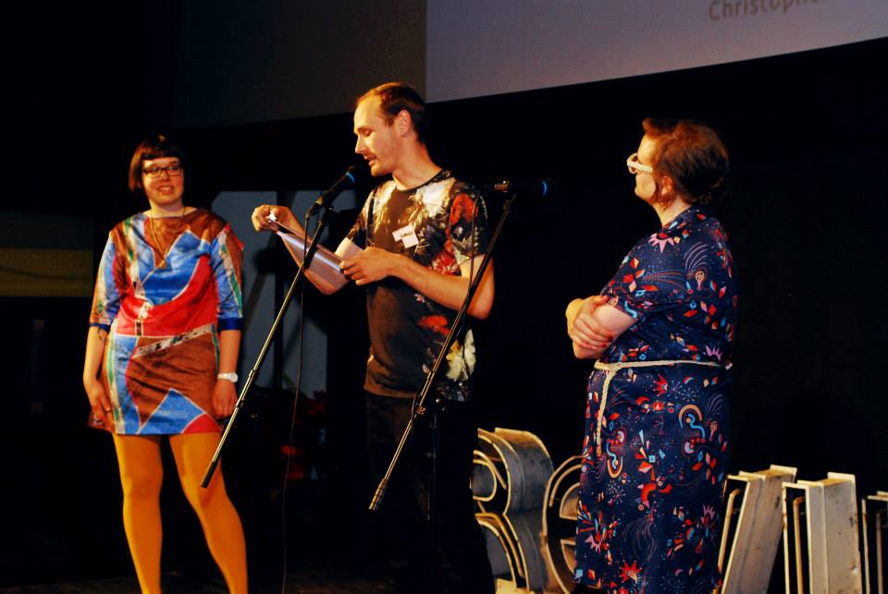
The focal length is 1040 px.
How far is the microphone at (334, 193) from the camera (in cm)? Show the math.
Edges: (307, 218), (361, 165)
Actual size parallel to the image plane ≈ 19.0 cm
Apparent size = √((361 - 307)² + (218 - 165)²) = 76 px
Depth = focal length × actual size / apparent size = 1040 × 19.0 / 76 = 260.0 cm
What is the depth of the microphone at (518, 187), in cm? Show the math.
Edges: (485, 187), (553, 187)
Actual size parallel to the image plane ≈ 16.4 cm
Apparent size = 553 - 485 = 68 px
Depth = focal length × actual size / apparent size = 1040 × 16.4 / 68 = 250.8 cm
